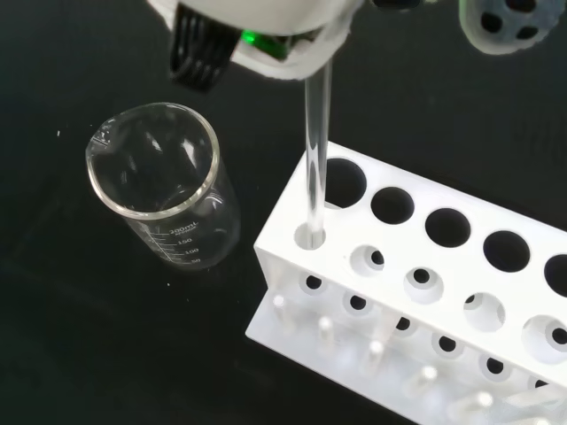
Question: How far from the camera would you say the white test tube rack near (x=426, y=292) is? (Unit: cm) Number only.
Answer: 27.4

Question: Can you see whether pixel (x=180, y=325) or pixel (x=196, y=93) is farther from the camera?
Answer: pixel (x=196, y=93)

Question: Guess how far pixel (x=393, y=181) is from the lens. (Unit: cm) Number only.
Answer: 27.8

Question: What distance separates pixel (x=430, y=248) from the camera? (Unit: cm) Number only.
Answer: 26.2

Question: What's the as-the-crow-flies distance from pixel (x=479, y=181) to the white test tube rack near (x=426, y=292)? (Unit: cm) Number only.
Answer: 12.7

